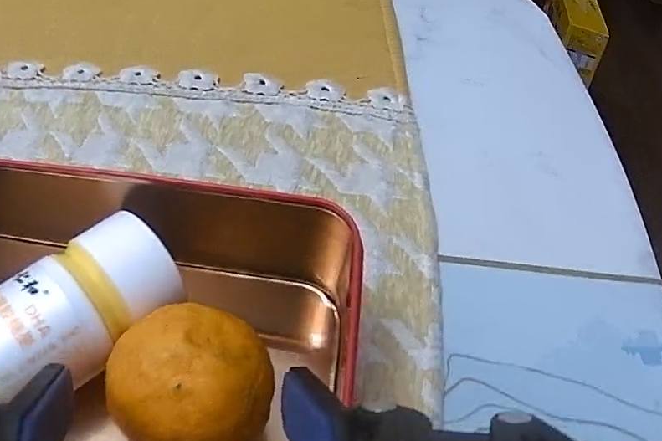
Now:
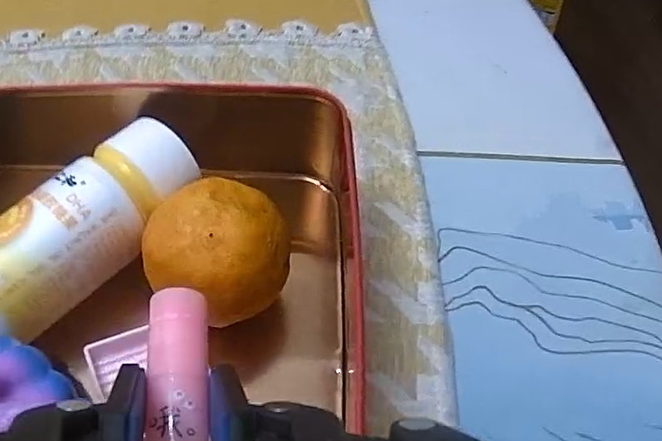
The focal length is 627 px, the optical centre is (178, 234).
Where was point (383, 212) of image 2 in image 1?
[390, 333]
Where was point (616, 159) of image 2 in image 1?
[654, 276]
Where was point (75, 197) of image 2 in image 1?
[35, 310]
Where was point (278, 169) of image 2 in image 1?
[276, 272]
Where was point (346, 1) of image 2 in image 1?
[380, 58]
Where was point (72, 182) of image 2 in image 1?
[34, 290]
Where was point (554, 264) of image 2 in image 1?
[570, 406]
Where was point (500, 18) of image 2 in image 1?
[548, 94]
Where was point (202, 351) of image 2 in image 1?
out of view
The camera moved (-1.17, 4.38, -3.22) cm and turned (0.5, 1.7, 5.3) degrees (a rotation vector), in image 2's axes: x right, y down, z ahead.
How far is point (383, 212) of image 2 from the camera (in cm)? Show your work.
Match in image 1: (390, 333)
Lens distortion: too large to triangulate
Depth by eye ≈ 27.5 cm
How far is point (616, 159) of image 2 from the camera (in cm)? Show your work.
Match in image 1: (654, 276)
Lens distortion: too large to triangulate
Depth by eye ≈ 28.6 cm
